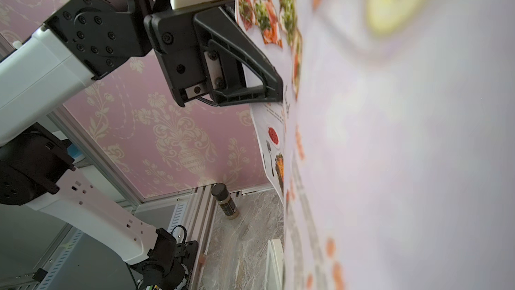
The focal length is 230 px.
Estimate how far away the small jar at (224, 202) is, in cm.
67.8
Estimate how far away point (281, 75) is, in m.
0.146
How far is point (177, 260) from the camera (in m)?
0.611
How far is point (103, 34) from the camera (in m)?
0.222
